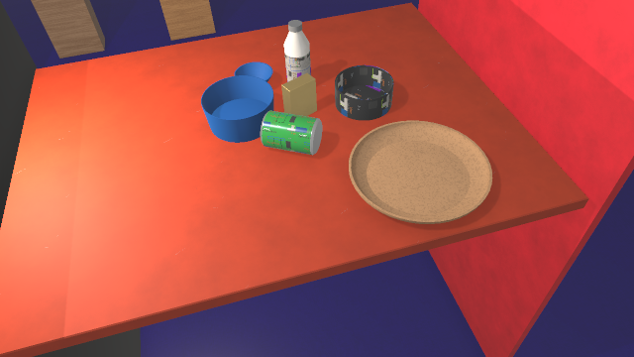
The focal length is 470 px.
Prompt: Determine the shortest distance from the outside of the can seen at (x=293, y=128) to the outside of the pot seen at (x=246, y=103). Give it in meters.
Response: 0.007 m

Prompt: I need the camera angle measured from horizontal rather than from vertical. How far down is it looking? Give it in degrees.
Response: 47°

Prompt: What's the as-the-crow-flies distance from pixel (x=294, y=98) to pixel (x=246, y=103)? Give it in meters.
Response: 0.140 m

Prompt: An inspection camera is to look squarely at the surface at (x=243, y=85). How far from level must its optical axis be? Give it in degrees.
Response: 5°

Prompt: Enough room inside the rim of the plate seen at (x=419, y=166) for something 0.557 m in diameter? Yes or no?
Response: No

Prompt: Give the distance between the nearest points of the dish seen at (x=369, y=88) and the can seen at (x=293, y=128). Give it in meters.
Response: 0.088 m

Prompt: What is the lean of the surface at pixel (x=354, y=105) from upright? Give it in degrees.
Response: 0°

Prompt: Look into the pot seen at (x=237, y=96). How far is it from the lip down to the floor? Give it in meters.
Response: 0.058 m

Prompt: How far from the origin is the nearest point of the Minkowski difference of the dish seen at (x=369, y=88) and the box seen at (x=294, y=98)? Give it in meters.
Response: 0.044 m

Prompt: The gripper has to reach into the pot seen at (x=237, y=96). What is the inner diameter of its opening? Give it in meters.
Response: 0.150 m

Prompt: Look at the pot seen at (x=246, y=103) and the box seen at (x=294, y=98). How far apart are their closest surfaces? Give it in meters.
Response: 0.018 m

